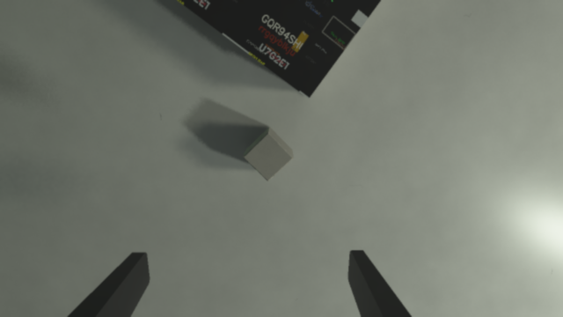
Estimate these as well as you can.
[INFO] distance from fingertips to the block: 7.6 cm
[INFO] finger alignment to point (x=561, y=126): 21.6 cm to the right; 5.1 cm up
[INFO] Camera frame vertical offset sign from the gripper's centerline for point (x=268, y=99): up
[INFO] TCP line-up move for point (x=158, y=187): 7.4 cm to the left; 0.5 cm up
